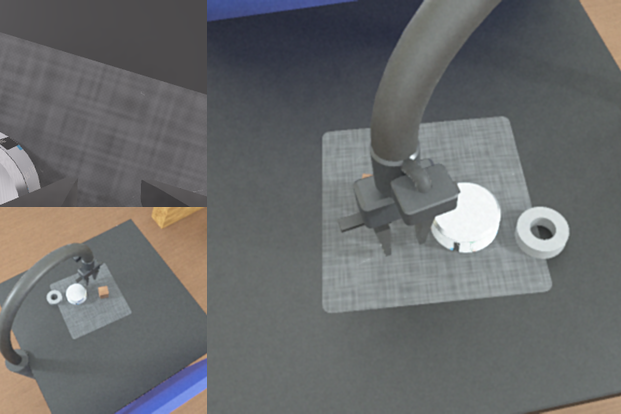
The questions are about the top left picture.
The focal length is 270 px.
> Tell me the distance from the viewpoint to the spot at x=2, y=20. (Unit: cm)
16.7
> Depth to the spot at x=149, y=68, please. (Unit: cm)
17.0
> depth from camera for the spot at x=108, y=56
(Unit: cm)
16.9
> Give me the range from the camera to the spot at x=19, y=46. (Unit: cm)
16.6
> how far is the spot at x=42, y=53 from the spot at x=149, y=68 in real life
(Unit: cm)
6.8
